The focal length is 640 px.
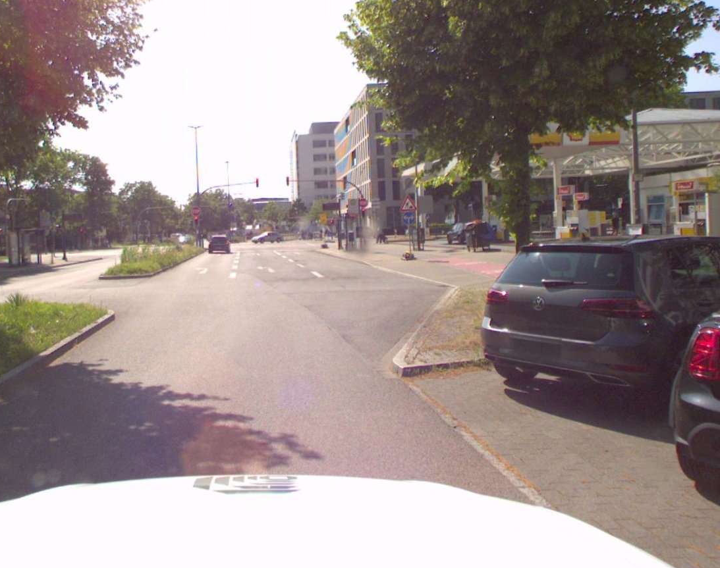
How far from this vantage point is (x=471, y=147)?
9478 millimetres

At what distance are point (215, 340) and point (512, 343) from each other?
4.63 metres

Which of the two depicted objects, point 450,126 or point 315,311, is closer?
point 450,126

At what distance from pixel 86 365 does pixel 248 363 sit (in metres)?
1.88

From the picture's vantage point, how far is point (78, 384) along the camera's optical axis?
6.21m

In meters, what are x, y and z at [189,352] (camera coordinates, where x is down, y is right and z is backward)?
(0.88, -2.23, -8.08)

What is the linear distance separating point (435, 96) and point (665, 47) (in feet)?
9.53

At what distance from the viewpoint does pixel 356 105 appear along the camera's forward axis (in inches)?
434

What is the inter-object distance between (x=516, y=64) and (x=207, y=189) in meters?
52.3

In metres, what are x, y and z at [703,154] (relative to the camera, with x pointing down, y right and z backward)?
(-8.17, 20.86, -44.39)

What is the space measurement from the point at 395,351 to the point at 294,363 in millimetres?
1257

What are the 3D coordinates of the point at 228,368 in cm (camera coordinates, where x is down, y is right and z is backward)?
(94, -150, -708)

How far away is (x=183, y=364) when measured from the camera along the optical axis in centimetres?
732

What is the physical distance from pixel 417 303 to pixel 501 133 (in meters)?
5.26

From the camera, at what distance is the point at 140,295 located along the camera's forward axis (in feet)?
50.6

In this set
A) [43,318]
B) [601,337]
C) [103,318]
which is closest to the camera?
[601,337]

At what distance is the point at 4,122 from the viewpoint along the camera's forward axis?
296 inches

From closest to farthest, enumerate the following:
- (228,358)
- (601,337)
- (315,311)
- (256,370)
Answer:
1. (601,337)
2. (256,370)
3. (228,358)
4. (315,311)

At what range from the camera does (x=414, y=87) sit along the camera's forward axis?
32.7 feet

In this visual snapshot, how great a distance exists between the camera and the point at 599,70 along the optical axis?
28.9 feet

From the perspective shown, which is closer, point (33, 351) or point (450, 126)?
point (33, 351)

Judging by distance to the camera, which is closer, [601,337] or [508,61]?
[601,337]

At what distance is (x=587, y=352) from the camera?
5641mm
